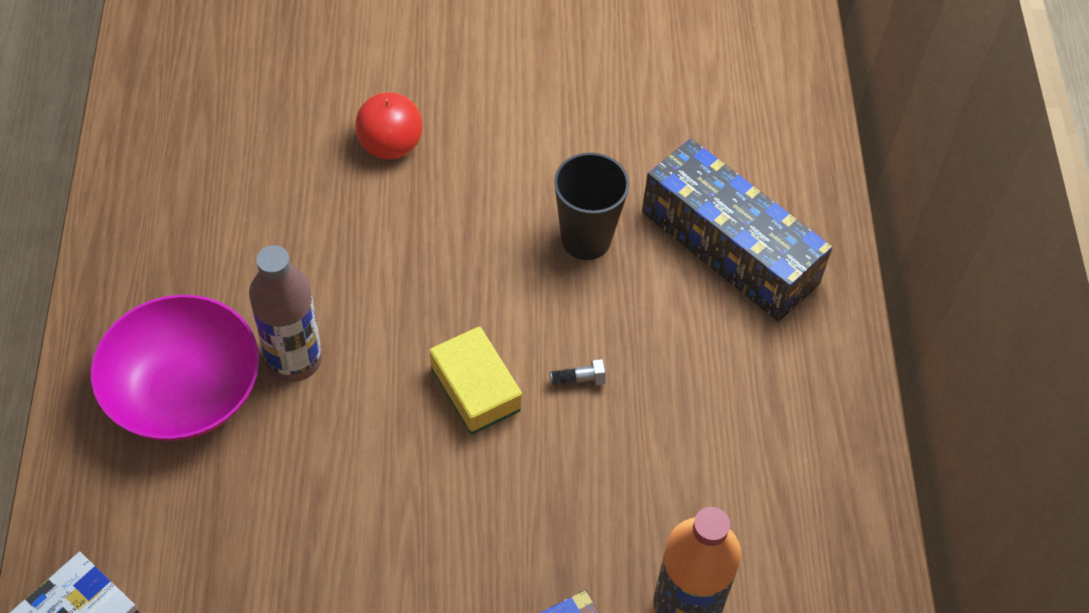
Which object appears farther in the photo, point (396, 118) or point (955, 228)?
point (396, 118)

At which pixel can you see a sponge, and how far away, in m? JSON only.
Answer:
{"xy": [475, 380], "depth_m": 1.530}

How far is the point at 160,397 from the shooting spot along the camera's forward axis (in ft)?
5.077

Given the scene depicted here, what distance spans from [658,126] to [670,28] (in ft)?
0.497

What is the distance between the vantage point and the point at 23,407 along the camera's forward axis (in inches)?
88.64

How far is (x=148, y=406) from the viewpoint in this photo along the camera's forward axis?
60.66 inches

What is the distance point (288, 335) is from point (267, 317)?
0.037 m

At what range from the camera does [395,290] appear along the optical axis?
1629mm

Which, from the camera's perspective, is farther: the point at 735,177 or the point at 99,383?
the point at 735,177

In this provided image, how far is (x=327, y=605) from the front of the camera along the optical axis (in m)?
1.441

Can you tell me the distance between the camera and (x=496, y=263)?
65.02 inches

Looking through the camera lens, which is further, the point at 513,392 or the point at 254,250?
the point at 254,250

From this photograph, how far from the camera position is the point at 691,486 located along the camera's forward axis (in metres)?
1.518

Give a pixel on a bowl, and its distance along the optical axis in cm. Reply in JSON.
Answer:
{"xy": [175, 367], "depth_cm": 156.6}

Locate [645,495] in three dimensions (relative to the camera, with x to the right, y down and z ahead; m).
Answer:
(0.099, 0.186, 1.511)

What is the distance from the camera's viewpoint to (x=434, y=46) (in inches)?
71.34

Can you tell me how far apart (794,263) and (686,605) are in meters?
0.400

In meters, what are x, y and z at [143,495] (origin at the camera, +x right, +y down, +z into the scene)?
(-0.390, 0.184, 1.494)

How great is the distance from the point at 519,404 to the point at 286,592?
11.51 inches
